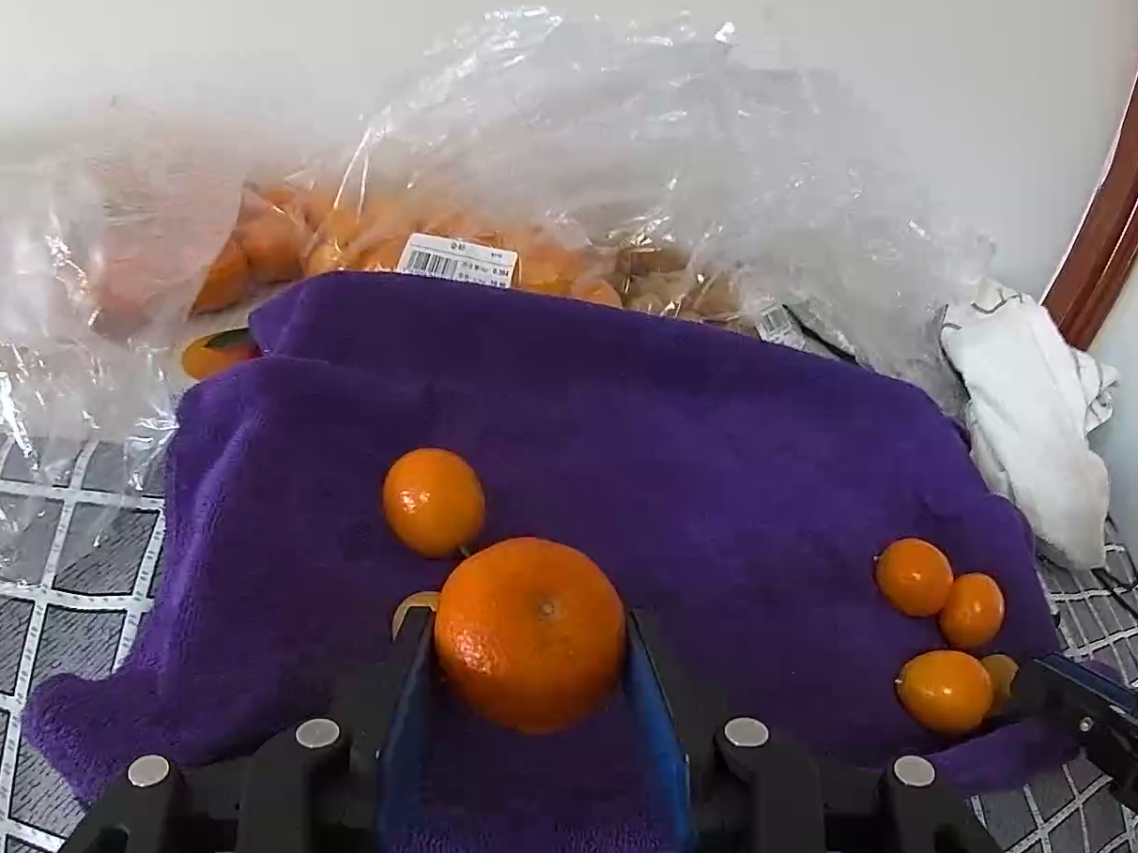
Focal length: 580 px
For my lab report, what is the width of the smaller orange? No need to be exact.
3 cm
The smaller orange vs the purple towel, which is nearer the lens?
the smaller orange
